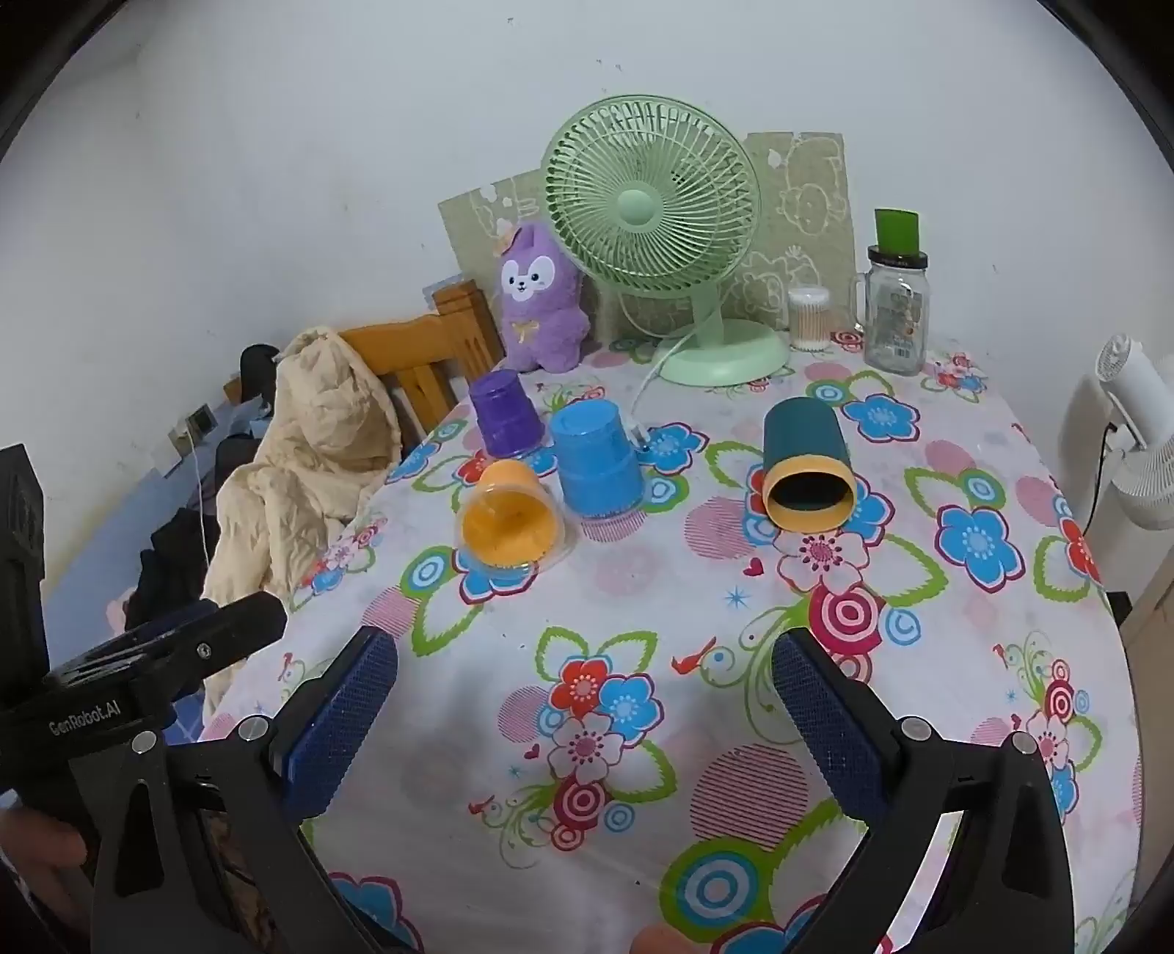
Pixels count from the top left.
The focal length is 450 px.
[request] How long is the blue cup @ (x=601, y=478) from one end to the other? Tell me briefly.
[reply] At its longest, the blue cup @ (x=601, y=478) measures roughly 92 millimetres.
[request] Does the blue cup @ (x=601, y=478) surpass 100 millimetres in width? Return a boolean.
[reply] false
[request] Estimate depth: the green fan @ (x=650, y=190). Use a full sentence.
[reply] The distance between the lens and the green fan @ (x=650, y=190) is 325 millimetres.
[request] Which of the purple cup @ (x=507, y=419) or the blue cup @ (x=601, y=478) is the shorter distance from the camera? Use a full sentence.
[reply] Comparing how far the purple cup @ (x=507, y=419) and the blue cup @ (x=601, y=478) are from the camera, the nearer is the blue cup.
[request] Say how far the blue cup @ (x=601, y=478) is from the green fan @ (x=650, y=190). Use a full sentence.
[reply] The green fan @ (x=650, y=190) lies at a distance from the blue cup @ (x=601, y=478) of about 260 millimetres.
